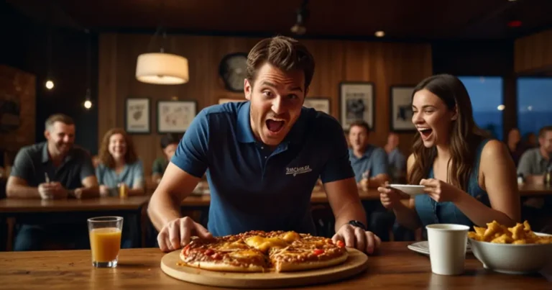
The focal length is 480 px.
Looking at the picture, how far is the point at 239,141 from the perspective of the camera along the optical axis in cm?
193

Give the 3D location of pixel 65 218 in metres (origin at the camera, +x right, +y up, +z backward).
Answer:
(-1.60, -0.56, -3.66)

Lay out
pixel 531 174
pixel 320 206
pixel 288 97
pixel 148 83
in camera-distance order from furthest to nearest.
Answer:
pixel 148 83 → pixel 531 174 → pixel 320 206 → pixel 288 97

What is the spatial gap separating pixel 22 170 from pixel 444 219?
11.6ft

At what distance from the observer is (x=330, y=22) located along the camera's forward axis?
6.84 m

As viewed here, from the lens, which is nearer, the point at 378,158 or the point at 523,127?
the point at 378,158

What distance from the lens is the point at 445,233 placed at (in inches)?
50.4

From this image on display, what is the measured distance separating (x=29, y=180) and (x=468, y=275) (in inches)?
155

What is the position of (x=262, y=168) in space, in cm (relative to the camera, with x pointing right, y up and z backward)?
(-5, -9, -191)

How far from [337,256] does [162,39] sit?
640 centimetres

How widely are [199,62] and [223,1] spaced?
1706 mm

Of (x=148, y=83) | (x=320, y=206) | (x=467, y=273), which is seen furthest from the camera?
(x=148, y=83)

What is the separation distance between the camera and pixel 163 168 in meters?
5.87

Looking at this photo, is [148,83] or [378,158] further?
[148,83]

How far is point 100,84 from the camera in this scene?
723cm

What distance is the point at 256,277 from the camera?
118 cm

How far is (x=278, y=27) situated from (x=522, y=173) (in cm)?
382

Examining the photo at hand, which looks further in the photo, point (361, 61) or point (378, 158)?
point (361, 61)

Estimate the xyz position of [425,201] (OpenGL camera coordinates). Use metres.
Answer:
(0.68, -0.26, -2.19)

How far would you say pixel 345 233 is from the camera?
1591 millimetres

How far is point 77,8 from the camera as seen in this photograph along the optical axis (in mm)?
6109

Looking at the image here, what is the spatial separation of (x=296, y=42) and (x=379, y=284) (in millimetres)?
965

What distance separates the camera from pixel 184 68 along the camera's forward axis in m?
5.01
